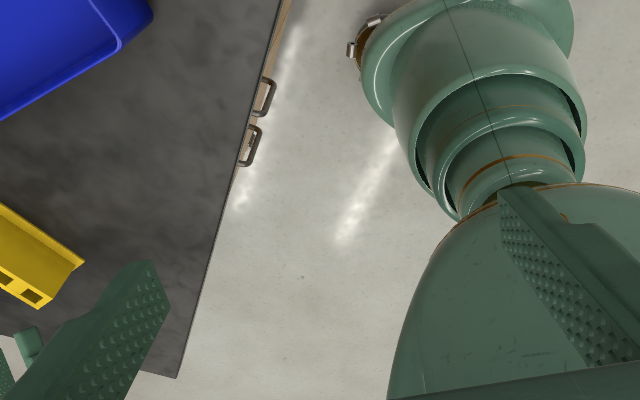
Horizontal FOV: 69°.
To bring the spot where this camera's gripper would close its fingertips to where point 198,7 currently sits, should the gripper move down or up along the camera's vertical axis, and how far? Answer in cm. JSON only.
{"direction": "up", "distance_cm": 17.6}

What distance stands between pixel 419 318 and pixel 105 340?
41.3 cm

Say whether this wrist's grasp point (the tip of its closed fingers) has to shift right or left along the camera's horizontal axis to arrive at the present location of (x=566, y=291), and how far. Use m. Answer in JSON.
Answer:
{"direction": "right", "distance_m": 0.052}

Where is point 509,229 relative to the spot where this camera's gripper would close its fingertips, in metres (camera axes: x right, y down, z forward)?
(0.054, -0.008, -0.015)

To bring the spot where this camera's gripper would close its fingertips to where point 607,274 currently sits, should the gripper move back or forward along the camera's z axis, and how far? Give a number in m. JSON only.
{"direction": "back", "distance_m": 0.058}

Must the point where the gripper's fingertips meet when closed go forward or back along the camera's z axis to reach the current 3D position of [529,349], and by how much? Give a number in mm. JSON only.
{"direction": "forward", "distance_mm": 243}

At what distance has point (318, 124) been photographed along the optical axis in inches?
57.35

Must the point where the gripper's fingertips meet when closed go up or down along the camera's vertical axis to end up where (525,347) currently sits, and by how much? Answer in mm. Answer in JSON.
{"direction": "down", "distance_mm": 108}

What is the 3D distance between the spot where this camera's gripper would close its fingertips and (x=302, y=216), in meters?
1.545

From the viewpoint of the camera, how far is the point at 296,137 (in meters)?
1.492

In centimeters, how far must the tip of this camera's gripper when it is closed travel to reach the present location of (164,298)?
5.6

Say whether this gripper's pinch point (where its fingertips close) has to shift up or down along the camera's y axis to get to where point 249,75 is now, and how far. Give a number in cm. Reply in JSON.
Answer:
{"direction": "up", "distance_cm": 12.9}

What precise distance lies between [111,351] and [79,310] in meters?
0.624

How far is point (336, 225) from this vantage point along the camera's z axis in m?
1.708

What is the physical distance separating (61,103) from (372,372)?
2.102 meters

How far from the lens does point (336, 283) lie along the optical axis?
1.900m

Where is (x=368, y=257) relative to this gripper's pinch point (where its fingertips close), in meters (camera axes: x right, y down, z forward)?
(0.184, 0.203, 1.643)

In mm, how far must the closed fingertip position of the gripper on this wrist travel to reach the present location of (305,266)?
1721

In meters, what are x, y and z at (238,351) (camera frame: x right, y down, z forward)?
(-0.392, 0.729, 2.258)

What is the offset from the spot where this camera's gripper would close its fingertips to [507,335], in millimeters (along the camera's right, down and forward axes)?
(164, 103, 263)
